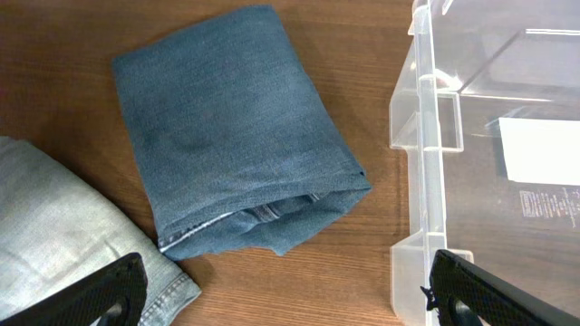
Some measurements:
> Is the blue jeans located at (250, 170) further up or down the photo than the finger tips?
Up.
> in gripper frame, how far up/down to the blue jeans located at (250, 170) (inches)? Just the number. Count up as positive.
-2
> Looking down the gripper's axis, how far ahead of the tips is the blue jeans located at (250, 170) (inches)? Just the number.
6
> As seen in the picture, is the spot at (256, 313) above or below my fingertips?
Below.
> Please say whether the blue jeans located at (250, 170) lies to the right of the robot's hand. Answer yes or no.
No.
